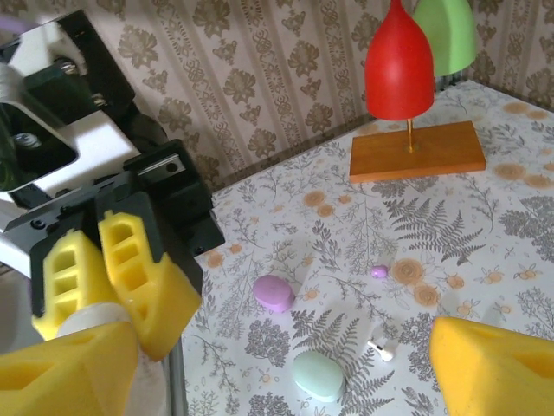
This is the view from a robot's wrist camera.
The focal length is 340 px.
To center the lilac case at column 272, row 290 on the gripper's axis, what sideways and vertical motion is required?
Left: 0.3 in; down: 8.7 in.
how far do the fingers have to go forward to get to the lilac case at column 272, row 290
About 11.7 in.
